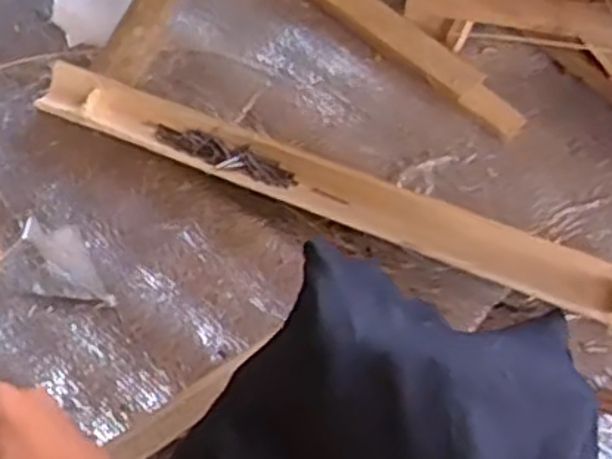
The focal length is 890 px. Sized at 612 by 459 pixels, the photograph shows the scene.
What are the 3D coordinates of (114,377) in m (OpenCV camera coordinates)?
(-0.146, 0.112, 0.664)

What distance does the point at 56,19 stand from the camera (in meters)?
0.79

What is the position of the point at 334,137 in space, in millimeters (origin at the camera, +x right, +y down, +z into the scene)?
(22, -76, 738)

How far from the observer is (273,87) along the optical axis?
0.76 metres

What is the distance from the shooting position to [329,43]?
789mm

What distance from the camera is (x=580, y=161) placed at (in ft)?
2.39

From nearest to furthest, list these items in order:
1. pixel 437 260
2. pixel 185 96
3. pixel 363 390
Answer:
pixel 363 390, pixel 437 260, pixel 185 96

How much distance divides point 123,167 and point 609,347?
401mm

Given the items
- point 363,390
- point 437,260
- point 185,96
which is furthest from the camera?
point 185,96

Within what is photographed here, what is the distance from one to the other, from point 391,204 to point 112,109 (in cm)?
25.0

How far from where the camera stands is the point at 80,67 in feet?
2.53

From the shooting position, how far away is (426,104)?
74.9 cm

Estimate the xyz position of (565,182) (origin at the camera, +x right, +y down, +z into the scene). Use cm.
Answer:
(20.0, -3.7, 72.3)

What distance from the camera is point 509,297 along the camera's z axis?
68.5 centimetres

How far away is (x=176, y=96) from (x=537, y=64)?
31.1 cm

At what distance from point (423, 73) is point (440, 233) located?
146 millimetres

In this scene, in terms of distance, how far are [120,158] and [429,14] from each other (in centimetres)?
29.3

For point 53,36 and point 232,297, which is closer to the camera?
point 232,297

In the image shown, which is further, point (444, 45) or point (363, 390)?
point (444, 45)

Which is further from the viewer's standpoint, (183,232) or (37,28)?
(37,28)

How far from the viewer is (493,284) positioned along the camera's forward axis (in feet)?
2.24

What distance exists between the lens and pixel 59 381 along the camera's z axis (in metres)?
0.66

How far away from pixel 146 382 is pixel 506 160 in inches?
13.15
